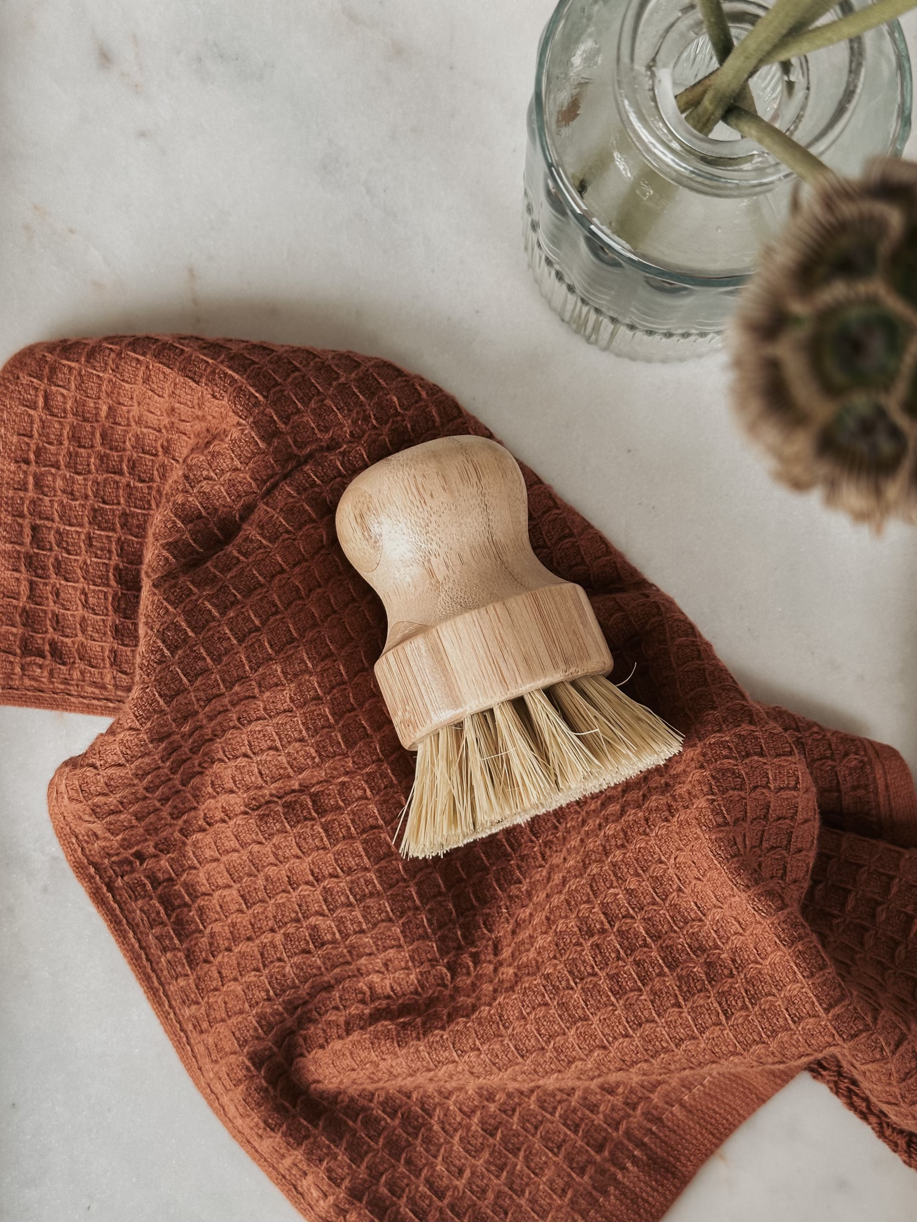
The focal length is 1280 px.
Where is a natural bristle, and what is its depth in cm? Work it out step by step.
Pixel: (528, 761)
Opposite edges: (406, 810), (653, 713)
Apparent size = √((653 − 406)² + (810 − 713)²) = 265 px
True size ≈ 6.2 cm
Distance from the camera = focal length × true size / apparent size = 1280 × 6.2 / 265 = 29.9 cm
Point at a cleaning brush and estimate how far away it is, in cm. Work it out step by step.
Pixel: (487, 650)
Opposite edges: (410, 448), (546, 808)
Apparent size = √((546 − 410)² + (808 − 448)²) = 385 px
True size ≈ 9.0 cm
Distance from the camera = focal length × true size / apparent size = 1280 × 9.0 / 385 = 29.9 cm
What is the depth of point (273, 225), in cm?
37.1
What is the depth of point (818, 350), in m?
0.178
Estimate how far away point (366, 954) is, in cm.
34.7
